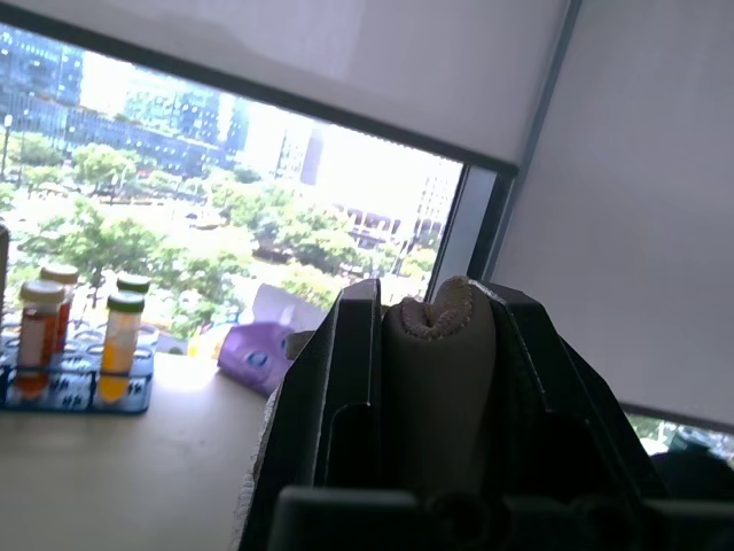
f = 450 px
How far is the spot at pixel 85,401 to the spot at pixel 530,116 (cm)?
A straight line from the spot at pixel 85,401 to the spot at pixel 530,116 would be 89.6 cm long.
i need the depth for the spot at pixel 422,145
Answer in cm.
The spot at pixel 422,145 has a depth from the camera of 89.7 cm.
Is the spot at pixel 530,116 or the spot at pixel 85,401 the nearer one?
Of the spot at pixel 85,401 and the spot at pixel 530,116, the one nearer the lens is the spot at pixel 85,401.
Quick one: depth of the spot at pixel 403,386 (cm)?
The z-distance from the camera to the spot at pixel 403,386 is 7.3 cm.
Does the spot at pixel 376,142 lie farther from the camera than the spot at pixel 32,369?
Yes.
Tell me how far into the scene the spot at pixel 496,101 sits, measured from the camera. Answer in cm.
The estimated depth of the spot at pixel 496,101 from the camera is 89.6 cm.
